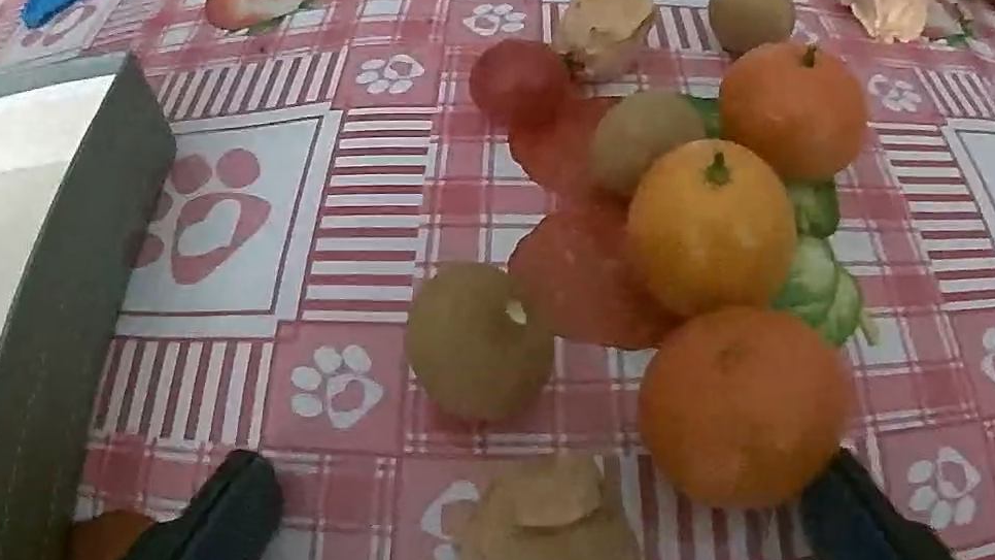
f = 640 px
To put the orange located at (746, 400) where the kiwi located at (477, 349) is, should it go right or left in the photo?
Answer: left
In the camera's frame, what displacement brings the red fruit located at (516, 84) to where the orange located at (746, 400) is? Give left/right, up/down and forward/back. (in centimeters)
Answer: 3.7 centimetres right; 6.5 centimetres down; 5.5 centimetres back
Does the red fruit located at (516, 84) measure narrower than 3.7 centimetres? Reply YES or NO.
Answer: YES
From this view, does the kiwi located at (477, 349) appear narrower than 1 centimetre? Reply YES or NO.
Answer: NO
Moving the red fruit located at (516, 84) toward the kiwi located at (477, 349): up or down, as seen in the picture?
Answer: down
